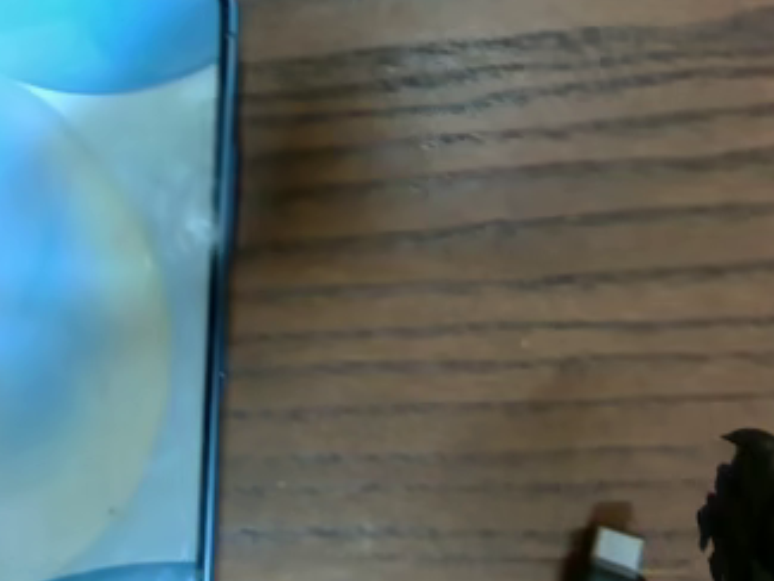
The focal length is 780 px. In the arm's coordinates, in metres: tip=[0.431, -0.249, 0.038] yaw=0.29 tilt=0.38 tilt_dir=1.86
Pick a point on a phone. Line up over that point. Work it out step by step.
Phone: at (8, 82)
Going straight down, the gripper lands at: (287, 396)
Error right in the image ≈ -0.045 m
Error up in the image ≈ 0.053 m
Image right, in the arm's axes = (cos(yaw), sin(yaw)) = (cos(0.29), sin(0.29)) = (0.958, 0.286)
Image up, in the arm's axes = (-sin(yaw), cos(yaw)) = (-0.286, 0.958)
Move = error right * image right + error up * image up = -0.045 * (0.958, 0.286) + 0.053 * (-0.286, 0.958) = (-0.058, 0.038) m
Goal = tip + move = (0.431, -0.249) + (-0.058, 0.038) = (0.373, -0.211) m
Distance to move = sqrt((-0.058)^2 + 0.038^2) = 0.069 m
Lined up before moving (within 0.02 m)? 0.069 >= 0.02, so no
